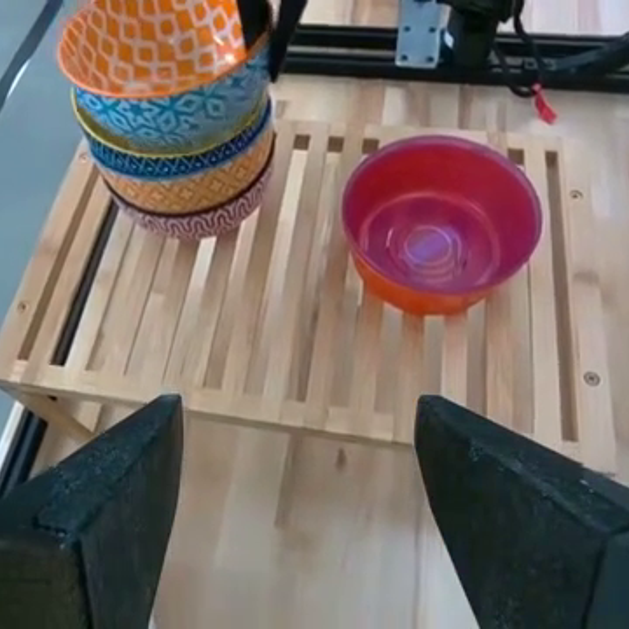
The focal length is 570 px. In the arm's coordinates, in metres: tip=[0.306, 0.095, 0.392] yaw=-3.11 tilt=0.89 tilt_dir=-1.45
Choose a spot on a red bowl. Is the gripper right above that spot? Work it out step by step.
Red bowl: at (441, 201)
Spot straight below the gripper: (322, 595)
Gap right in the picture ~ 0.098 m
Gap up in the picture ~ 0.227 m
Picture right, in the arm's axes = (cos(yaw), sin(yaw)) = (cos(-3.11), sin(-3.11)) = (-1.000, -0.032)
Picture up, in the arm's axes = (-sin(yaw), cos(yaw)) = (0.032, -1.000)
Move = gap right * picture right + gap up * picture up = 0.098 * (-1.000, -0.032) + 0.227 * (0.032, -1.000) = (-0.091, -0.230) m
Target = tip + move = (0.306, 0.095) + (-0.091, -0.230) = (0.215, -0.135) m
Length of the move = sqrt((-0.091)**2 + (-0.230)**2) = 0.247 m
Lined up (within 0.02 m)? 0.247 >= 0.02, so no
